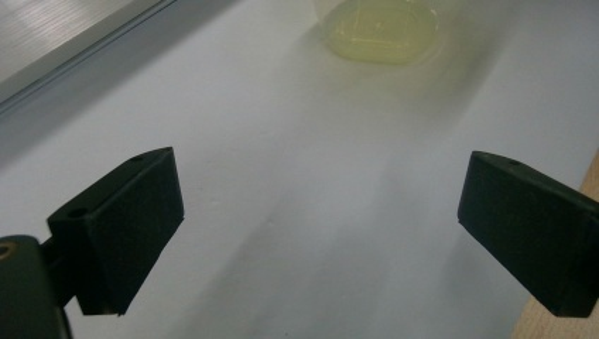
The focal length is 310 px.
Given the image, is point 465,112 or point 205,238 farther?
point 465,112

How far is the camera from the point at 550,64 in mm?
172

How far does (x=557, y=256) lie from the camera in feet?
0.213

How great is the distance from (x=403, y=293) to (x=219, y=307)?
0.071 metres

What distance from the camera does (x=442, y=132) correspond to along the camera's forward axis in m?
0.153

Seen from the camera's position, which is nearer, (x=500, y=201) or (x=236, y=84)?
(x=500, y=201)

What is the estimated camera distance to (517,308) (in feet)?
0.366

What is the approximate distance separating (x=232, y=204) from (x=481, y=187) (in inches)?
3.90

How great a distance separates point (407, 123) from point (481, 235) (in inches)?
3.22

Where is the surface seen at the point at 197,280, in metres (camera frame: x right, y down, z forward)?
(-0.042, 0.045, 0.124)

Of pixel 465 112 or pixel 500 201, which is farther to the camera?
pixel 465 112

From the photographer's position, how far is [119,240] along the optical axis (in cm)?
6.8

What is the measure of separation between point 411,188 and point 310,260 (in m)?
0.056

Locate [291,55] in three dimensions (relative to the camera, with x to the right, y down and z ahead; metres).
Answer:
(-0.005, -0.070, 0.189)

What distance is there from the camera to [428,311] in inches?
4.45

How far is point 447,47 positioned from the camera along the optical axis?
0.600ft

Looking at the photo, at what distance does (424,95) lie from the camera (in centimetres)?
16.6

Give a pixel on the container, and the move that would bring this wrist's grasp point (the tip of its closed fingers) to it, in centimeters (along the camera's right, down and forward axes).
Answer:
(382,31), offset (4.3, -9.0, 8.2)
